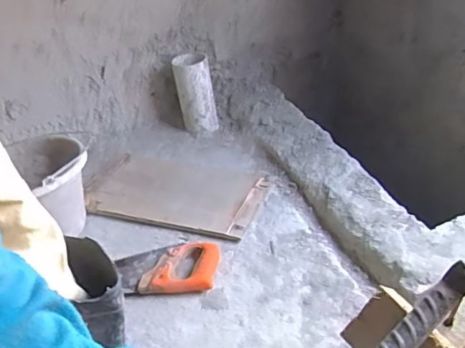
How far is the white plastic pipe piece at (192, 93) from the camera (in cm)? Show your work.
Edges: (188, 53), (201, 134)
True span: about 21.4 cm
Span in pixels = sqrt((201 - 188)^2 + (134 - 53)^2) = 82 px
Focal length: about 490 px
Depth = focal length * true span / span in pixels = 490 * 21.4 / 82 = 127.9 cm
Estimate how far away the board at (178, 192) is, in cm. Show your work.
Edges: (86, 184), (258, 208)
True span: about 38.3 cm
Span in pixels = sqrt((258 - 86)^2 + (208 - 184)^2) = 174 px
Depth = focal length * true span / span in pixels = 490 * 38.3 / 174 = 107.9 cm
